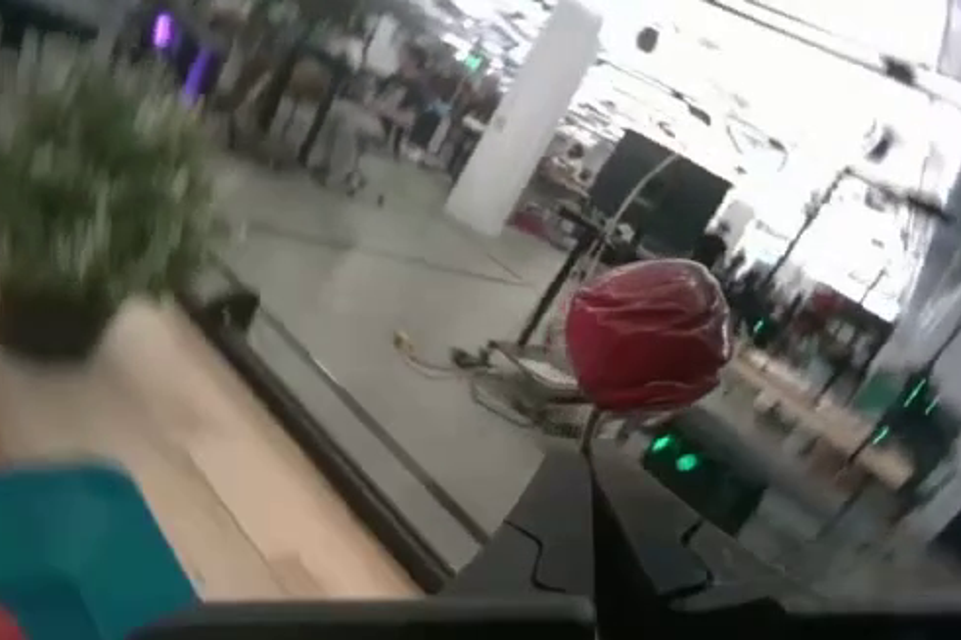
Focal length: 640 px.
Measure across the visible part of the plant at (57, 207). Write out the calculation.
Physical span ≈ 16.6 cm
Edges: (3, 283), (154, 75)
Apparent span = √((154 - 3)² + (283 - 75)²) = 257 px
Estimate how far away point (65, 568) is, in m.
0.336
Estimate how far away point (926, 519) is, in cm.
358.5
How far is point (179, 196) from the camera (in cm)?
41.5
